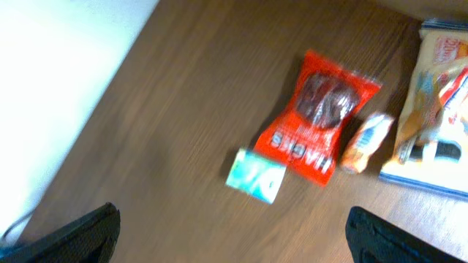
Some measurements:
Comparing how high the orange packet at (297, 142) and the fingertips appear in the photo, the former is higher.
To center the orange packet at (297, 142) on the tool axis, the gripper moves 90 millimetres to the right and 80 millimetres down.
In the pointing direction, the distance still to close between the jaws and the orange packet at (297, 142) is 222 millimetres.
